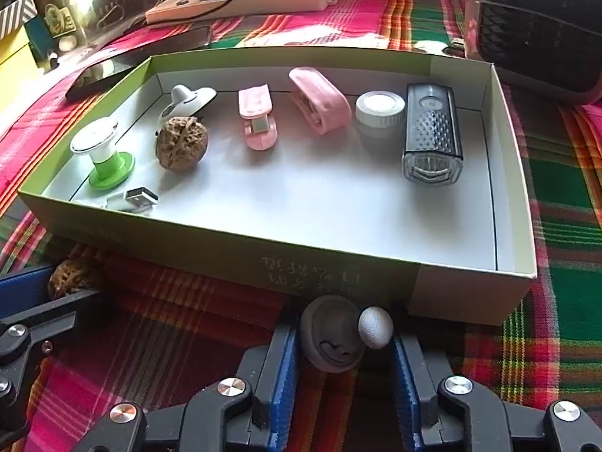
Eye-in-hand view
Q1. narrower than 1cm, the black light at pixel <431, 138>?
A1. no

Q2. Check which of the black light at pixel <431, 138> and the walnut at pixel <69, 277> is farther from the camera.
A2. black light

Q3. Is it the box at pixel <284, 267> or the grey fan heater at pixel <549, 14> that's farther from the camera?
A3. grey fan heater

